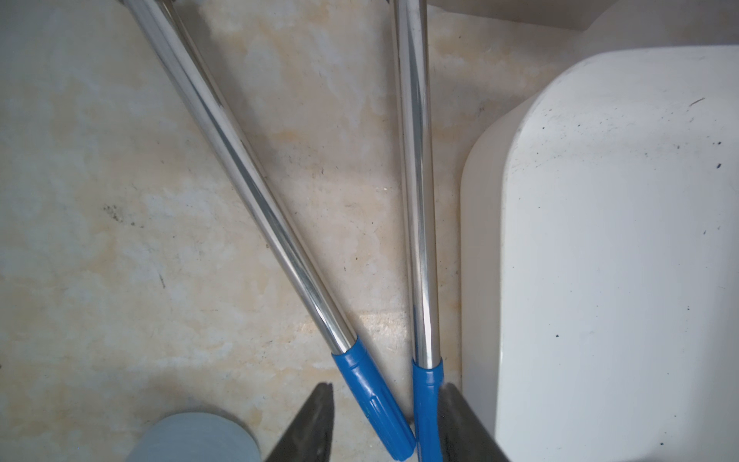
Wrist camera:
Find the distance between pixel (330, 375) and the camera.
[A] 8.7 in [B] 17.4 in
A
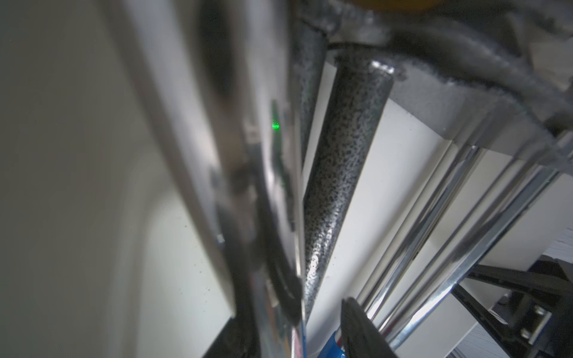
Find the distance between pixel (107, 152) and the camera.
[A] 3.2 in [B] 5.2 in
A
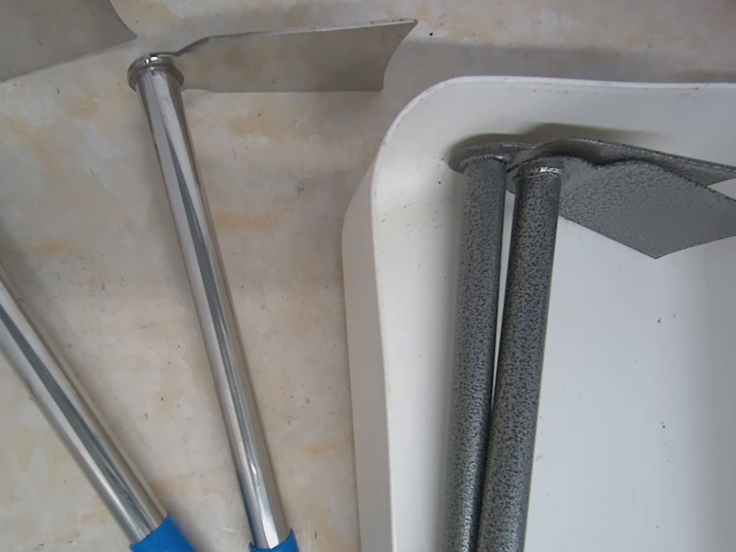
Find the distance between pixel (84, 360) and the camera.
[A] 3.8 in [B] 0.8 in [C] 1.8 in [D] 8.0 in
D
